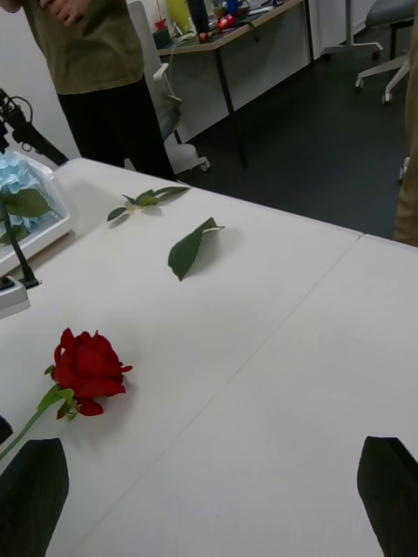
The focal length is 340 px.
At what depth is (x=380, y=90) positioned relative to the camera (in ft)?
7.989

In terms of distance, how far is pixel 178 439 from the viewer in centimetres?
30.5

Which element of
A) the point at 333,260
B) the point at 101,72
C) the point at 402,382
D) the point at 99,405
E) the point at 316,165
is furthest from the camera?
the point at 316,165

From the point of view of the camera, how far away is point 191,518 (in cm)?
25.8

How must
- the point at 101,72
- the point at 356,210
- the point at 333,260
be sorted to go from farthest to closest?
the point at 356,210 → the point at 101,72 → the point at 333,260

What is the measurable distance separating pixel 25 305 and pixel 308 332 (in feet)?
0.897

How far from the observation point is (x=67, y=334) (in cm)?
34.4

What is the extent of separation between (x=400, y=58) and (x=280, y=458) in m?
3.028

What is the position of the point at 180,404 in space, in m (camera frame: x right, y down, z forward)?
(-0.023, 0.120, 0.329)

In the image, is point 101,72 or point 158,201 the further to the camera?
point 101,72

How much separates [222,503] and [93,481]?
0.394 feet

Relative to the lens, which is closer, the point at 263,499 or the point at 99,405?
the point at 263,499

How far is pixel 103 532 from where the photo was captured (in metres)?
0.270

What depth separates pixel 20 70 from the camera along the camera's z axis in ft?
6.084

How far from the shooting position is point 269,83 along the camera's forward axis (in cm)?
297.9

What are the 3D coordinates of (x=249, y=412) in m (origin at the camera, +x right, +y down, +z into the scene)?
(0.040, 0.118, 0.303)

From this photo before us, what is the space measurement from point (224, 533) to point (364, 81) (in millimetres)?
3171

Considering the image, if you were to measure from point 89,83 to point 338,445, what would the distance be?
1.379 meters

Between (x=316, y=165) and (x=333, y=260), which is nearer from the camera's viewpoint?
(x=333, y=260)

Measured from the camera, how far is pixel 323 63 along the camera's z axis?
3.204m

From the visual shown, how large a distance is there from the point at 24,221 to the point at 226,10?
7.050ft

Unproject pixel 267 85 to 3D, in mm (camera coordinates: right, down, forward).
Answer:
(552, -1702, 2976)

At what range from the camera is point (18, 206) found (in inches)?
25.07
